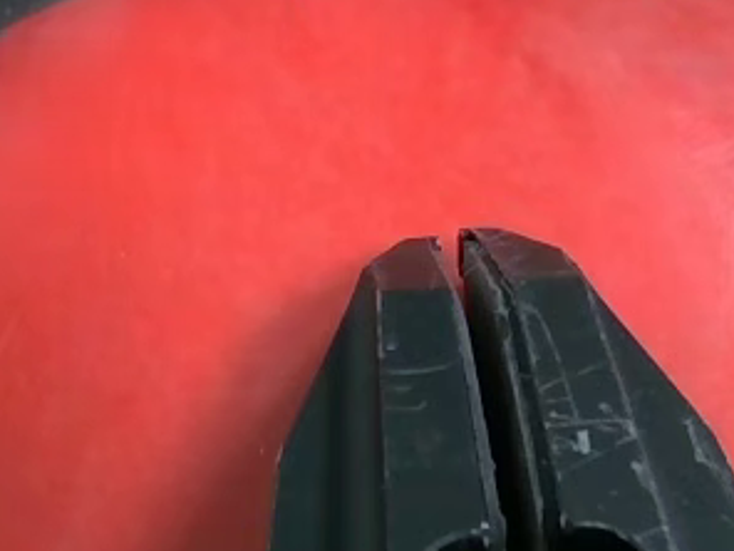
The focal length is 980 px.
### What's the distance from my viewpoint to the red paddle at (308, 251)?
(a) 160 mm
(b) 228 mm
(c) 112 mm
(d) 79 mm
(c)

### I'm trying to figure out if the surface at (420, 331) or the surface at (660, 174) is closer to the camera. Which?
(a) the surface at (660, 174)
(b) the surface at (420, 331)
(b)

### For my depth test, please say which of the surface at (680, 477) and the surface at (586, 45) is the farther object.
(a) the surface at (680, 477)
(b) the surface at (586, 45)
(b)

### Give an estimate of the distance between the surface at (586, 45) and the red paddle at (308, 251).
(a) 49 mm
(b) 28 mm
(a)

